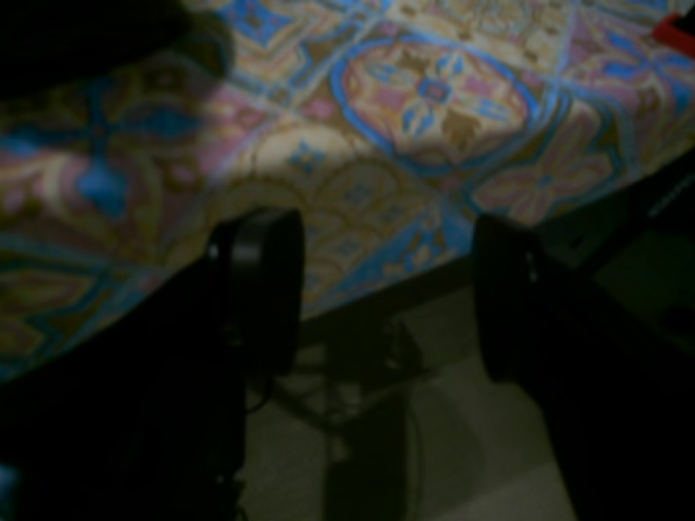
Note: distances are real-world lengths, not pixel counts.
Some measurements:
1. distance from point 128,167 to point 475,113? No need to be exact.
The distance separating point 128,167 and point 475,113 is roughly 13 centimeters.
